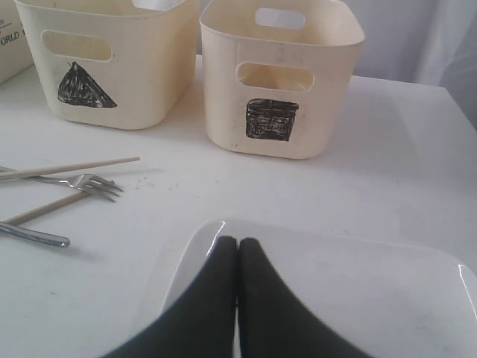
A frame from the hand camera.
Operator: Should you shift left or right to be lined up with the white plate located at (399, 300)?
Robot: Right.
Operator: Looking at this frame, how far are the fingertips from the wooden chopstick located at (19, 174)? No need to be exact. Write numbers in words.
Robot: Thirty-seven centimetres.
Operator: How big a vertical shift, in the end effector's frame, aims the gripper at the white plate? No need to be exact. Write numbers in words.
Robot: Fourteen centimetres down.
